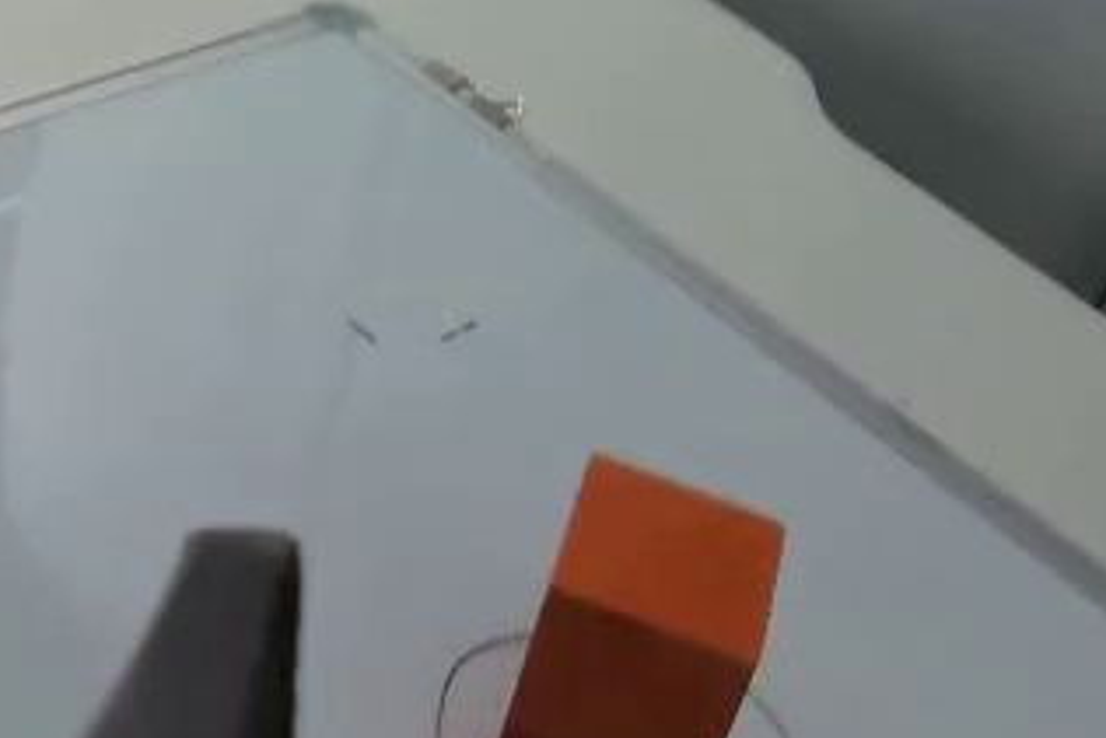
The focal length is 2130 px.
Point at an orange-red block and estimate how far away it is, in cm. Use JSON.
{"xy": [645, 638], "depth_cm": 48.2}
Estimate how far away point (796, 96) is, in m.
0.902
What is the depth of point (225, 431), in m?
0.651
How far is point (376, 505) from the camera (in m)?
0.638
